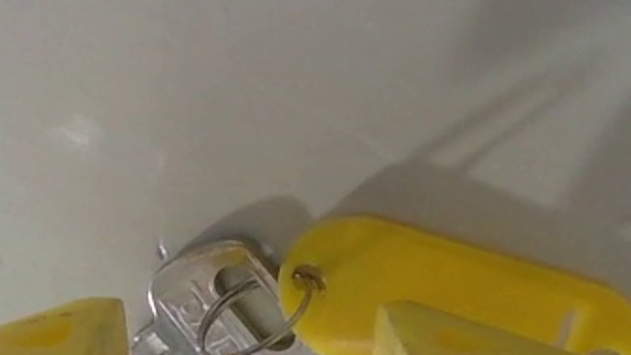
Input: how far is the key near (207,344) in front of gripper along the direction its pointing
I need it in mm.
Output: 11 mm
